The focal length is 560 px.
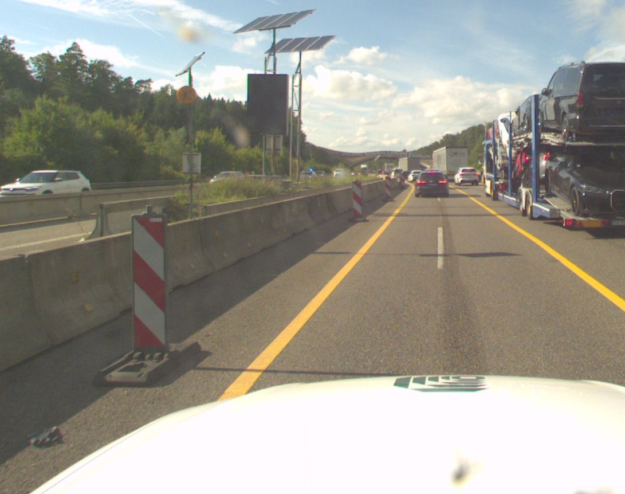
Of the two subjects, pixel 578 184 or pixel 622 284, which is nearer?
pixel 622 284

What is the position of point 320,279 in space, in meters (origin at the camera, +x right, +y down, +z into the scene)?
(0.19, 0.43, 8.02)

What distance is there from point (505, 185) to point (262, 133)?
10862 mm

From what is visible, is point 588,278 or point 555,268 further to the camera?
point 555,268

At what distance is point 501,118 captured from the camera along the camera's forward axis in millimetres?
23966

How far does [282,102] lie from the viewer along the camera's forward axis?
19128mm

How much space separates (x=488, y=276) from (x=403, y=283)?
4.03ft

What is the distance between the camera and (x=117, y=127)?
166 feet

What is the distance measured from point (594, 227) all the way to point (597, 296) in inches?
210

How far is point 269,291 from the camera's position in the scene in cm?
744

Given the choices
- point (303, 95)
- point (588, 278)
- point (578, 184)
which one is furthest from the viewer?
point (303, 95)

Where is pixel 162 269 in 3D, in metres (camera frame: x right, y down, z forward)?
(-1.11, 0.15, 4.85)

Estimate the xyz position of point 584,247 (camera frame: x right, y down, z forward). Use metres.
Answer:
(5.29, 0.08, 10.07)

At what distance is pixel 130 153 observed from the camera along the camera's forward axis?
1999 inches

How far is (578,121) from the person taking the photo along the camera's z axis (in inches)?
435

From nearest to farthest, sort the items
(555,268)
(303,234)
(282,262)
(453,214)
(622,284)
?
(622,284)
(555,268)
(282,262)
(303,234)
(453,214)

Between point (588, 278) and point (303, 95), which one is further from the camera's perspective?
point (303, 95)

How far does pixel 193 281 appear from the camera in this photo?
4.92 meters

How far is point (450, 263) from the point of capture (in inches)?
341

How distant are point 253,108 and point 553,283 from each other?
47.5ft

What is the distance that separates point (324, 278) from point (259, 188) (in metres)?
9.16

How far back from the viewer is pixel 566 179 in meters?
11.8

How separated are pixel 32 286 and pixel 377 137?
1237 centimetres
